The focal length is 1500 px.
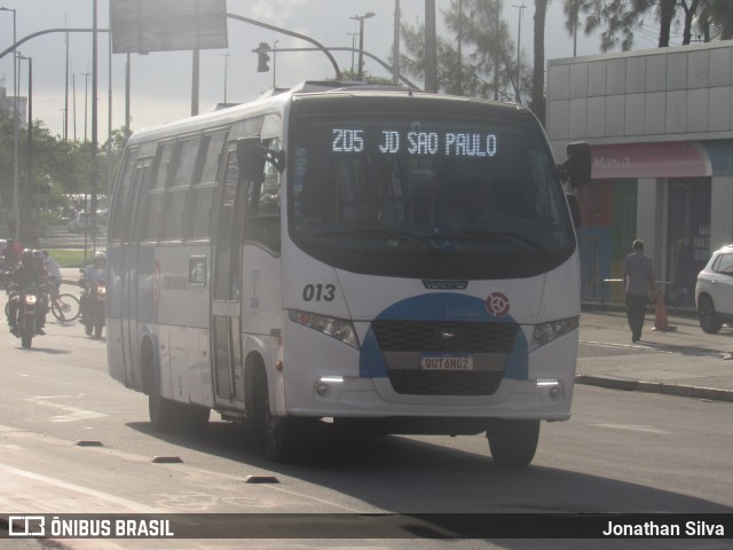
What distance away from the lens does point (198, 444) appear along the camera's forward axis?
13648mm

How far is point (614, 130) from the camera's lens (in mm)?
37156

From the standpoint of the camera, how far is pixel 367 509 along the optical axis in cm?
948

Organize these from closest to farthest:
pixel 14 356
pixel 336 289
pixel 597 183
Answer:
pixel 336 289
pixel 14 356
pixel 597 183

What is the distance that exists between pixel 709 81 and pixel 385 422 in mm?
25116

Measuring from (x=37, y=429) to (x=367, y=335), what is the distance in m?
4.77

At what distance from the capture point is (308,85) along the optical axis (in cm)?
1255

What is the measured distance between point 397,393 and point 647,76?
2676 centimetres

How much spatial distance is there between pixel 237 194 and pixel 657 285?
75.4 ft

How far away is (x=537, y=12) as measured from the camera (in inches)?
1704

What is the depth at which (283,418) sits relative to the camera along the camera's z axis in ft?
38.1

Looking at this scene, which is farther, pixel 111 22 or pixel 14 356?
pixel 111 22

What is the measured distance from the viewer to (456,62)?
5828 centimetres

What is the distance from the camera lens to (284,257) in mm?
11227

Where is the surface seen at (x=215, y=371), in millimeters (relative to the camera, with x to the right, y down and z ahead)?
(-1303, 837, 12969)

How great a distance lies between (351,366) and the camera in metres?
11.0

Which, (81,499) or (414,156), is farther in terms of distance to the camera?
(414,156)

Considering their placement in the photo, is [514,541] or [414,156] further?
[414,156]

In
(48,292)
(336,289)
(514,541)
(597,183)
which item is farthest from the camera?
(597,183)

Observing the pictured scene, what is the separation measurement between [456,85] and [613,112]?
21.2 meters

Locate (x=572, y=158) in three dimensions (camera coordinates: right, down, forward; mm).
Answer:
(1643, -929, 11984)

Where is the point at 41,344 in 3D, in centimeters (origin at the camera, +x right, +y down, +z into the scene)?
(-610, 130, 2816)

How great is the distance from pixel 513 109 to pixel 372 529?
4.50 m
